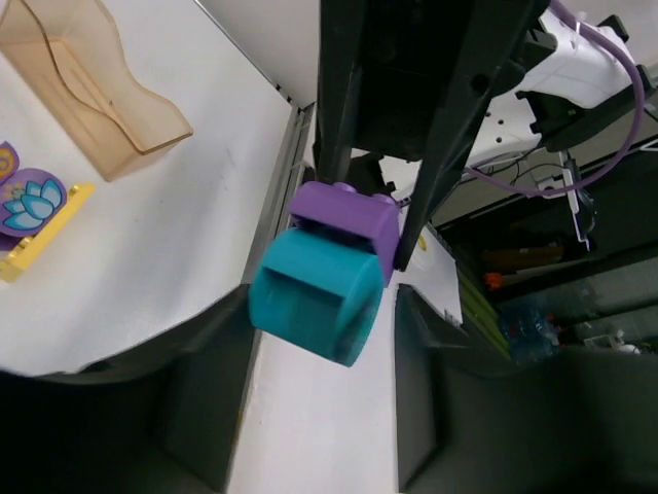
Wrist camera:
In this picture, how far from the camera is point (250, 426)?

I'd estimate 40.9 cm.

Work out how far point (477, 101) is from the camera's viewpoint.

I'd say 15.8 cm.

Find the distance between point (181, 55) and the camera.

Roughly 54.4 cm from the viewpoint.

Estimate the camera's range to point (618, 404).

Roughly 3.4 cm.

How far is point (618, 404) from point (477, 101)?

Roughly 14.7 cm in a straight line.

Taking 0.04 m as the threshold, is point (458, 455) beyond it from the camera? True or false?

True

